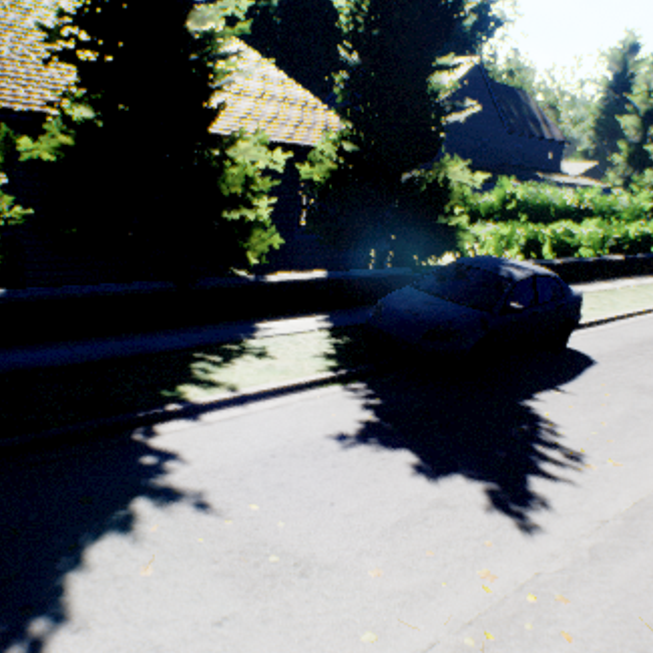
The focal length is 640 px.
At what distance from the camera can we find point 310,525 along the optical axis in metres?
5.61

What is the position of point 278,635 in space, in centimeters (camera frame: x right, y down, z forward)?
(-32, 208, 425)

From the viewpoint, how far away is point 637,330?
15.0 meters

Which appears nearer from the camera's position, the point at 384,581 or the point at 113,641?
the point at 113,641

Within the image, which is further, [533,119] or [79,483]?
[533,119]

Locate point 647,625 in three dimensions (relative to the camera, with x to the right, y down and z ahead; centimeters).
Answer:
(240, 223, 461)

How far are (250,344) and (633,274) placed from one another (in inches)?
768

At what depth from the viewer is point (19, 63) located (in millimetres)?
13376

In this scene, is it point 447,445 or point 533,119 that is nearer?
point 447,445

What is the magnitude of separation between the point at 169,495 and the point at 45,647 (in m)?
2.01

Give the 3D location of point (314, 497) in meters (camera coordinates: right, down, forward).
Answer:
(-0.11, 1.64, 6.10)

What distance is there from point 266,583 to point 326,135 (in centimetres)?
1420

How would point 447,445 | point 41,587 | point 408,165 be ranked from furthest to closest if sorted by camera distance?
point 408,165, point 447,445, point 41,587

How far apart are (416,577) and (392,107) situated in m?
13.1

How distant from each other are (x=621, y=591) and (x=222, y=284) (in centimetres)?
861

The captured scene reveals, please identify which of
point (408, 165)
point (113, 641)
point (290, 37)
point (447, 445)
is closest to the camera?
point (113, 641)

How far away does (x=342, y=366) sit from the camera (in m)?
9.86

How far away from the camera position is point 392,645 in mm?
4237

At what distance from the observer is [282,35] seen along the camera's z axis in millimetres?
54419

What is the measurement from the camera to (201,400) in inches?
315

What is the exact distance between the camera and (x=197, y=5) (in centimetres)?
1104

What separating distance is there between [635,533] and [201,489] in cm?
413

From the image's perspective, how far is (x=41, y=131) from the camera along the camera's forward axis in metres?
13.1
